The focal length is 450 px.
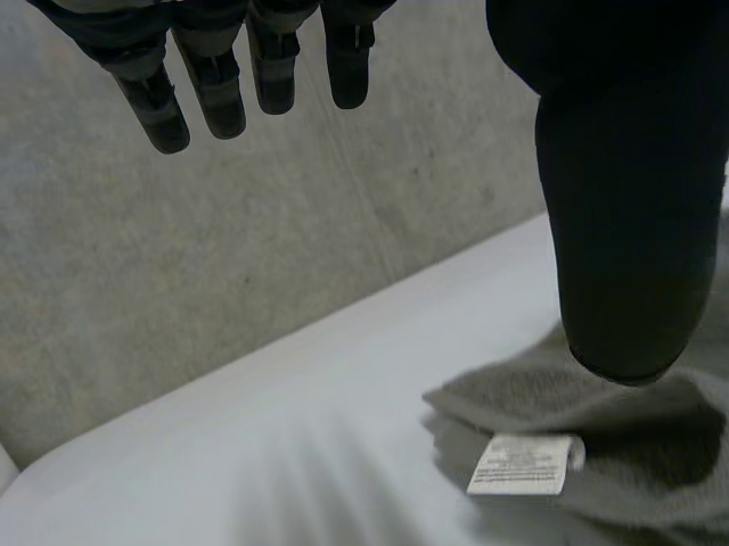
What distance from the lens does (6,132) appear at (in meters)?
0.531

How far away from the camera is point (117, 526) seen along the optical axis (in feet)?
1.215

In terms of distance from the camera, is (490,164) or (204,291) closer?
(204,291)

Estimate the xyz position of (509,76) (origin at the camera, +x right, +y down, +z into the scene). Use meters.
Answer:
(0.245, -0.340, 0.754)

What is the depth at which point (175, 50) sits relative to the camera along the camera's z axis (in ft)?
1.913

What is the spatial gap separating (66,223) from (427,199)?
20.08 inches

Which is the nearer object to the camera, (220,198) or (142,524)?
(142,524)

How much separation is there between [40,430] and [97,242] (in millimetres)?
254

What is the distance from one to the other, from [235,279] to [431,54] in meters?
0.464

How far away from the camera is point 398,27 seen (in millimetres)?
680

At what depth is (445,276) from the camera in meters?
0.655

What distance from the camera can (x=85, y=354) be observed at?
0.582 meters

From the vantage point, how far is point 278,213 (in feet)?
2.127

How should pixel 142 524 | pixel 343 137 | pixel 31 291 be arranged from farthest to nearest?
pixel 343 137, pixel 31 291, pixel 142 524

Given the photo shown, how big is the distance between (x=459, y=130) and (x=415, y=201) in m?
0.143

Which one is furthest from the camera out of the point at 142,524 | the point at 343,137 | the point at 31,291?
the point at 343,137

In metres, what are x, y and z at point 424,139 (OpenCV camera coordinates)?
(0.094, -0.220, 0.714)

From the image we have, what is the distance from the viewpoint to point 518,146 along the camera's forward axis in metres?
0.774

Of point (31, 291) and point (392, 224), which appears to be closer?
point (31, 291)

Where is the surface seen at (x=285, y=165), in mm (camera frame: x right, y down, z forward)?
(-116, -161, 645)

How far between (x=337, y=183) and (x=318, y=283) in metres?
0.154

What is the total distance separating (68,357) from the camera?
0.576 m

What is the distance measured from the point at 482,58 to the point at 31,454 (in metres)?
0.872
